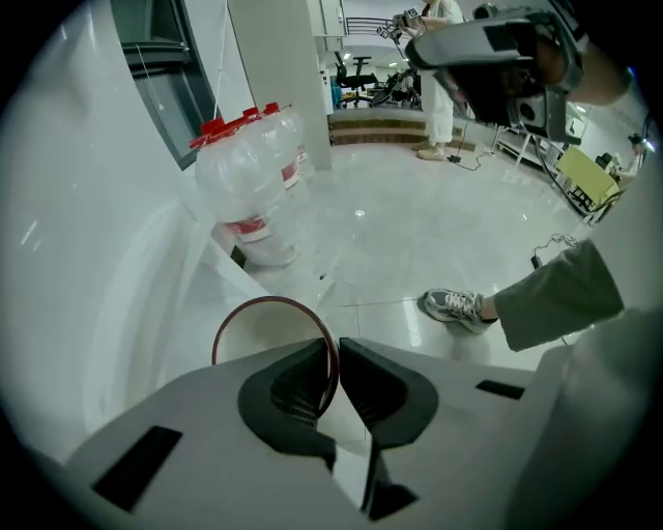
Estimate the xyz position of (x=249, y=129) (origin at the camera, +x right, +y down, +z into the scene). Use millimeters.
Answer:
(-232, -370, 322)

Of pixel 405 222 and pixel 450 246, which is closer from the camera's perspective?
pixel 450 246

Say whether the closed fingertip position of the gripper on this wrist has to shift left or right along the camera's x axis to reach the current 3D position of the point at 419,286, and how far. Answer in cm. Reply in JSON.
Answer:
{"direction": "right", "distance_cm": 30.1}

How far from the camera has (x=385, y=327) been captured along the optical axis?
45.4 cm

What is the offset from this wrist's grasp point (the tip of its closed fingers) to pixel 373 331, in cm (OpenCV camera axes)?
(11.8, 16.1, 34.2)

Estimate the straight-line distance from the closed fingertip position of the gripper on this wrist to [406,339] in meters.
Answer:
0.425

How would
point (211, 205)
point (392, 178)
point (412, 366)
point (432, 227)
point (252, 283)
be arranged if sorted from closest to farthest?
point (412, 366)
point (252, 283)
point (211, 205)
point (432, 227)
point (392, 178)

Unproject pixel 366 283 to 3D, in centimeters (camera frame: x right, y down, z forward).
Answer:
(11.9, 7.3, 54.8)

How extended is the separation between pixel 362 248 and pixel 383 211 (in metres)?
0.278

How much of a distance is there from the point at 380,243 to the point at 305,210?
0.459m

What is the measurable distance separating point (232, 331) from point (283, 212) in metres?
0.475

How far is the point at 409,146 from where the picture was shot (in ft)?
4.499

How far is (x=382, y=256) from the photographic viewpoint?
1.989ft

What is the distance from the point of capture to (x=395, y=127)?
61.29 inches

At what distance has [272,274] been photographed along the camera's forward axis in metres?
0.620

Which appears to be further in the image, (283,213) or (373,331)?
(283,213)

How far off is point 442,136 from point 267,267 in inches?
62.43

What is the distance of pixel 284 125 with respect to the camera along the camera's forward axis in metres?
0.596

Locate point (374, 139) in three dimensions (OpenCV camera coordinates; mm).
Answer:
(472, -1412, 1469)

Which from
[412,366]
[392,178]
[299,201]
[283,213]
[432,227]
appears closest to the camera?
[412,366]

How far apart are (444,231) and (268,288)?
82.8cm

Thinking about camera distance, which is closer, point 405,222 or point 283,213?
point 283,213

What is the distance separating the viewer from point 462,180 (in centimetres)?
90.6

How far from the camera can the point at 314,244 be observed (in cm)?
67.9

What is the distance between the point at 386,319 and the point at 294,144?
3.026ft

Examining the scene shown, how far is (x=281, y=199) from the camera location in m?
0.482

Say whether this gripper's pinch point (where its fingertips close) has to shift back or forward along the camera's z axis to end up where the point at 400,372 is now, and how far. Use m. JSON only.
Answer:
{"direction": "back", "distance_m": 0.049}
